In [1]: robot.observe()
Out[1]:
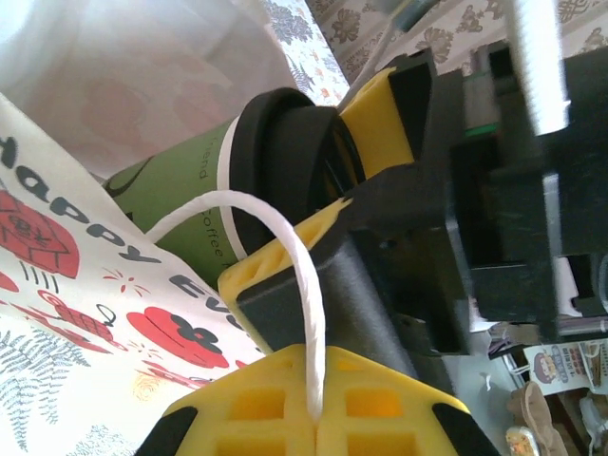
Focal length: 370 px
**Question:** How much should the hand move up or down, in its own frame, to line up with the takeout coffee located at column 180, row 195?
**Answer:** Seen from the wrist camera, the takeout coffee located at column 180, row 195 sits off the gripper axis vertically, at 26 millimeters up.

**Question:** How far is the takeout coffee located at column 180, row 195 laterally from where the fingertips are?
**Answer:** With respect to the gripper tips, the lateral displacement of the takeout coffee located at column 180, row 195 is 47 millimeters left.

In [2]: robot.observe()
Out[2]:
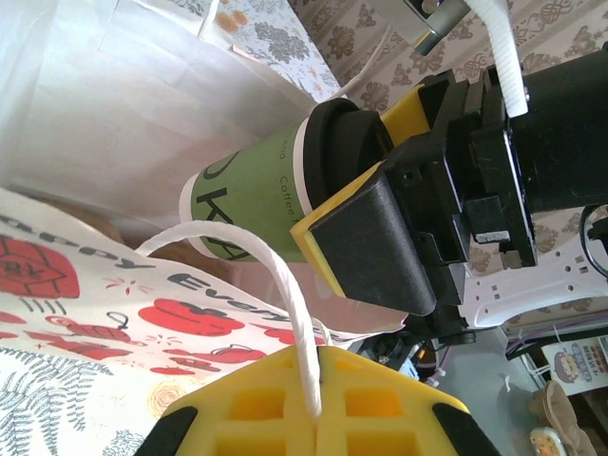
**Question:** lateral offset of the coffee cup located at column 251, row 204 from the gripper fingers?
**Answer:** In the left-right direction, the coffee cup located at column 251, row 204 is displaced from the claw by 31 millimeters left.

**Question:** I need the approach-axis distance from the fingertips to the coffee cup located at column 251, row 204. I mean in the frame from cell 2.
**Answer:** Measured along the approach axis, the fingertips are short of the coffee cup located at column 251, row 204 by 106 millimeters.

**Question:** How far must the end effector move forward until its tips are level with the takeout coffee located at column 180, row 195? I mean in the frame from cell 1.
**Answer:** Depth-wise, along the approach, the takeout coffee located at column 180, row 195 lies in front of the fingers by 53 millimeters.

